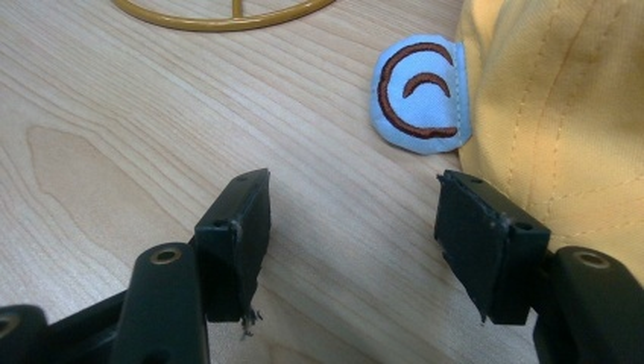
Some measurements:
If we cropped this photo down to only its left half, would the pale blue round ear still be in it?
no
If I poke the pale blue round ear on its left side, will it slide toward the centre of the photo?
no
